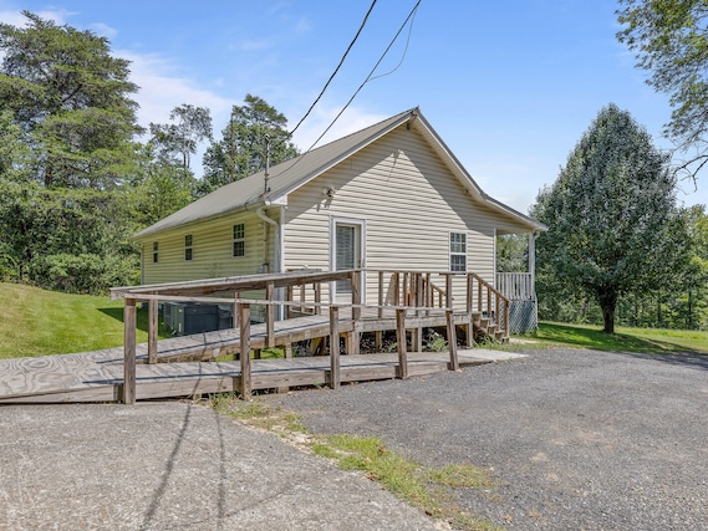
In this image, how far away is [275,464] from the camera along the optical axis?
3.56m

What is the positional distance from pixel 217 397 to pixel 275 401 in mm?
703

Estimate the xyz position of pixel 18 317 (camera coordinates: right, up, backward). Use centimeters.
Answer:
(-830, -129, -1140)

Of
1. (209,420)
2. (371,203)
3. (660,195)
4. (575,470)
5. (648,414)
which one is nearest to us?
(575,470)

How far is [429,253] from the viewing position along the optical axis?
1280 cm

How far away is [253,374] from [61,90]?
2701cm

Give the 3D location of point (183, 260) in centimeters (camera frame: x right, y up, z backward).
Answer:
(-569, 17, -1547)

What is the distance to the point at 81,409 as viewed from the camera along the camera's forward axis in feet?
15.3

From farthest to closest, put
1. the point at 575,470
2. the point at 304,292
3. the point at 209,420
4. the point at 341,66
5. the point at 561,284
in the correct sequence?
the point at 561,284
the point at 304,292
the point at 341,66
the point at 209,420
the point at 575,470

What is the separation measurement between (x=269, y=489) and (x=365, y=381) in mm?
3900

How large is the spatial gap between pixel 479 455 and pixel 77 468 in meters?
3.15

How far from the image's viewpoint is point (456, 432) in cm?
469

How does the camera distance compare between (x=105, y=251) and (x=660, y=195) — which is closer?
(x=660, y=195)

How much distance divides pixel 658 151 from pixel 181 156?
36.8m

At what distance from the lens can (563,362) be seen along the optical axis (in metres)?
9.29

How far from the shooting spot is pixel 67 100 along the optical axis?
26.0m

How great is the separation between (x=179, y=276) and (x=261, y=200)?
25.0 ft

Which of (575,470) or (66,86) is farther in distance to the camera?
(66,86)

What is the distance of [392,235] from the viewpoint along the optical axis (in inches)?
474

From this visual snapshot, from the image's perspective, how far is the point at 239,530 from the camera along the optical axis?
8.48ft

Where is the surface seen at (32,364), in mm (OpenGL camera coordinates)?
(-4110, -1275, -5911)

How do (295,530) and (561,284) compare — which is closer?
(295,530)

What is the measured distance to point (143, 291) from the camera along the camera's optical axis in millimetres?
5329
